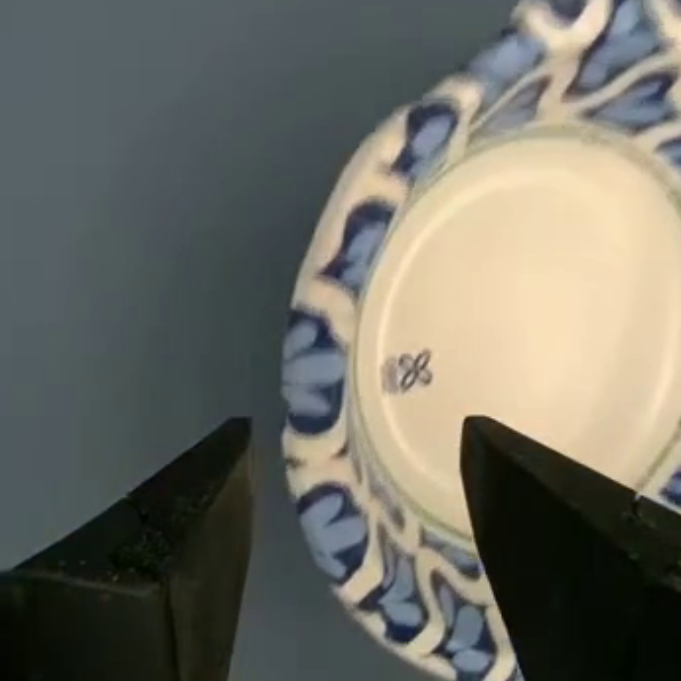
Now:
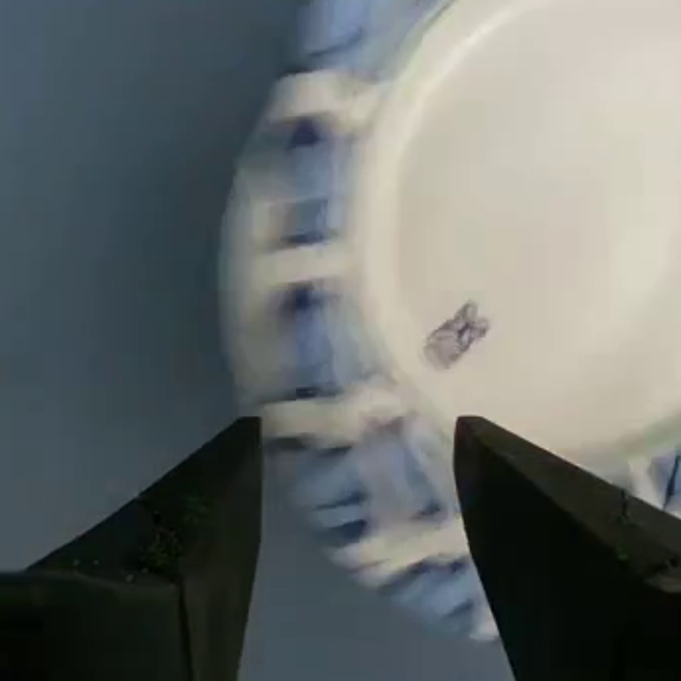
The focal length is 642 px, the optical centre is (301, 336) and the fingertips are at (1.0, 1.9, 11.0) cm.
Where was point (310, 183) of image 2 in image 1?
[345, 249]
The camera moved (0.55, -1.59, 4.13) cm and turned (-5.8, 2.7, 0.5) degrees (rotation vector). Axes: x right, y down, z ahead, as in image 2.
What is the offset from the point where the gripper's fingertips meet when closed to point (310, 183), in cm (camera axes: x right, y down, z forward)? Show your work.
Match in image 1: (345, 249)
Lens distortion: small
With the camera's turn undone = (345, 249) rotated by (5.8, -2.7, -0.5) degrees = (314, 182)
Shift in x = 314 - 310 = 4 px, too small to triangulate
Depth ≈ 10.6 cm
Right of the camera = (x - centre x) × depth / focal length = (310 - 301) × 10.6 / 642 = 0.1 cm
Down from the camera = (y - centre y) × depth / focal length = (183 - 336) × 10.6 / 642 = -2.5 cm
Offset = (right, down, depth) - fingertips = (0.1, -2.5, 10.6) - (1.0, 1.9, 11.0) = (-0.9, -4.4, -0.4) cm
Is that point where the fingertips would close? no
